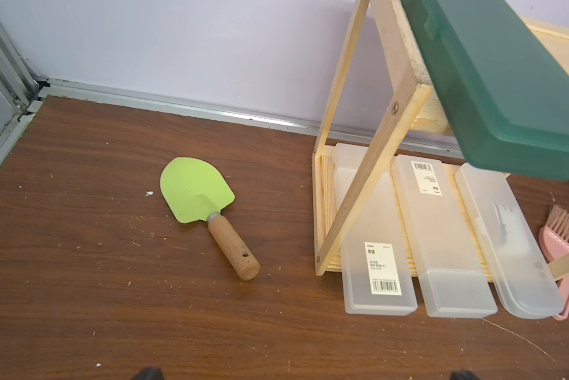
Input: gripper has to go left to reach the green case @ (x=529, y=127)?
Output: No.
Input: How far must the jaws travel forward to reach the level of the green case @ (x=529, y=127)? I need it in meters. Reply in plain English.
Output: Along the tool axis, the green case @ (x=529, y=127) sits beyond the tool tip by 0.066 meters.
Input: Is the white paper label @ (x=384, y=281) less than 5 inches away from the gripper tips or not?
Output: No.
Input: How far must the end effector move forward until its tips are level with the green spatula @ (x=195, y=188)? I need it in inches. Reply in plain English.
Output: Along the tool axis, the green spatula @ (x=195, y=188) sits beyond the tool tip by 10.4 inches.
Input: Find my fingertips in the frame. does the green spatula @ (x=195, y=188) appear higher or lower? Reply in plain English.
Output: The green spatula @ (x=195, y=188) is higher in the frame.
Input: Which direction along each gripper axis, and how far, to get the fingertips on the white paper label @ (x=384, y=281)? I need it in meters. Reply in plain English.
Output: The fingertips will meet the white paper label @ (x=384, y=281) after a gripper-frame move of 0.078 meters to the right, 0.101 meters down and 0.165 meters forward.
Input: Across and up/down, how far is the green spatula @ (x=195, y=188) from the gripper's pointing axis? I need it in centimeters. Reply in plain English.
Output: Aligning the claw with the green spatula @ (x=195, y=188) in the end effector's frame takes 14.1 centimeters to the left and 4.7 centimeters down.
